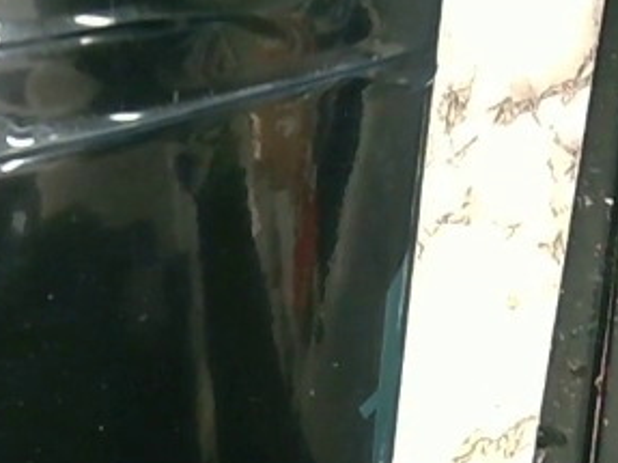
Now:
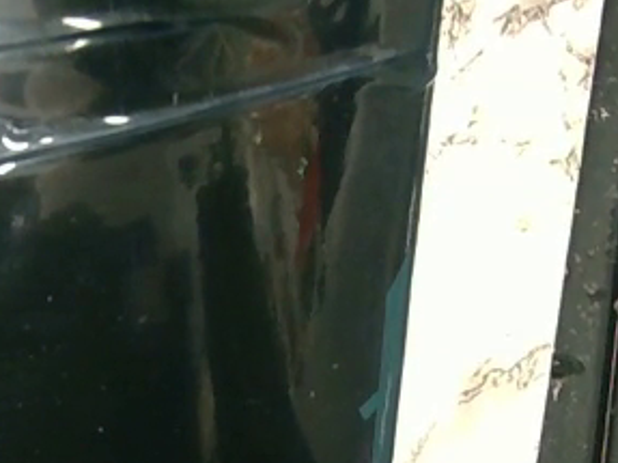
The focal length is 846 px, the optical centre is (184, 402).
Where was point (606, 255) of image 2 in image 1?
[588, 334]
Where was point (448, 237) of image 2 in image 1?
[442, 311]
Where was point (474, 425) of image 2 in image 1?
out of view
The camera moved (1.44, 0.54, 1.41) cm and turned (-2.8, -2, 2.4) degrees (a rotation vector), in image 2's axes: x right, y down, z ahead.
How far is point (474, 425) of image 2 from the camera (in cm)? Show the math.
Same point in image 1: out of view, so can't triangulate
Depth ≈ 33.3 cm
